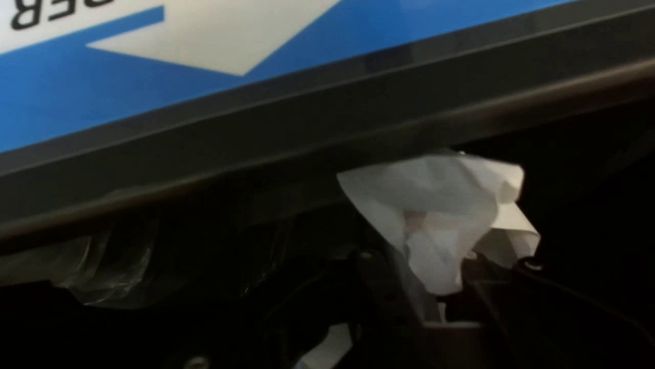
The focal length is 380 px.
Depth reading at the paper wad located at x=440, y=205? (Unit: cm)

I'd say 11 centimetres.

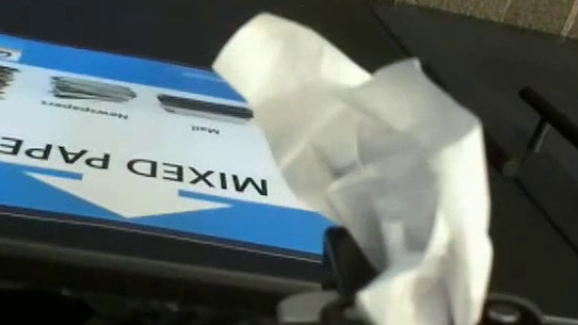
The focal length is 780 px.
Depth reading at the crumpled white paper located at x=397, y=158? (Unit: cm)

I'd say 14 centimetres.

